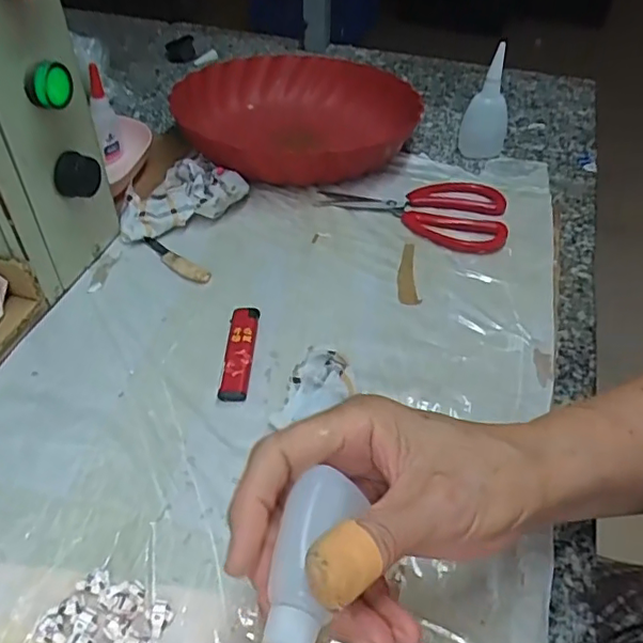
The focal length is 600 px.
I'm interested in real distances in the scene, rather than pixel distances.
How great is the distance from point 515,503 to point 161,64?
0.772 m

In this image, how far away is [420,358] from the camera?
0.414 metres

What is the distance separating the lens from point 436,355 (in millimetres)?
415

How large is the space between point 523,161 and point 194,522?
0.501m

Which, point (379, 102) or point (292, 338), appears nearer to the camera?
point (292, 338)

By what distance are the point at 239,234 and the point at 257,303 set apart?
9.9 centimetres

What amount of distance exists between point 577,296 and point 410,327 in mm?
148

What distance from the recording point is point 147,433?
369mm

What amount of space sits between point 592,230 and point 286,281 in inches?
11.32

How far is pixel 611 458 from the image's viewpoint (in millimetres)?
261

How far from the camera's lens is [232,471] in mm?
348

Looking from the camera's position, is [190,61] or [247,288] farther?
[190,61]

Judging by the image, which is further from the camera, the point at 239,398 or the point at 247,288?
the point at 247,288

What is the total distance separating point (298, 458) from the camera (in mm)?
222

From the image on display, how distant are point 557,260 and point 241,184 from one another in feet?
0.910

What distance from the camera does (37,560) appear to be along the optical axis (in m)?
0.311

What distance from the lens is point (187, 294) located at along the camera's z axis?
1.494 feet

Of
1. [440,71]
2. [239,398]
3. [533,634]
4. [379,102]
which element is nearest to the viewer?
[533,634]

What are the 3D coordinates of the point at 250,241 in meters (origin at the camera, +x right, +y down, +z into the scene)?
(-0.060, -0.067, 0.505)

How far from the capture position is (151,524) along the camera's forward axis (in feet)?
1.053

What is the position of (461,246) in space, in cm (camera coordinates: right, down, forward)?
(11.7, -6.3, 49.9)

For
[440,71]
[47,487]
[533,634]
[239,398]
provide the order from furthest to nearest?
[440,71] → [239,398] → [47,487] → [533,634]

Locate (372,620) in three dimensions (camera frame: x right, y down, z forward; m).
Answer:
(0.018, 0.103, 0.208)
